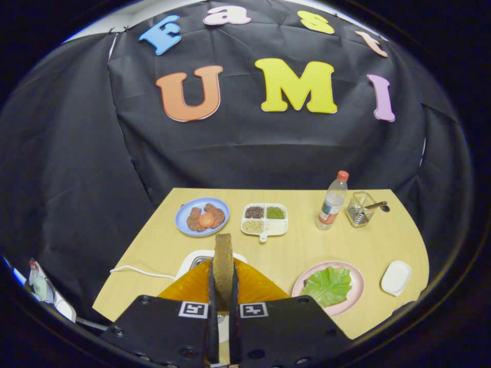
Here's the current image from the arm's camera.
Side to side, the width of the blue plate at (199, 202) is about 19.9cm.
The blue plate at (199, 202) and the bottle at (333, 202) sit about 49.0cm from each other.
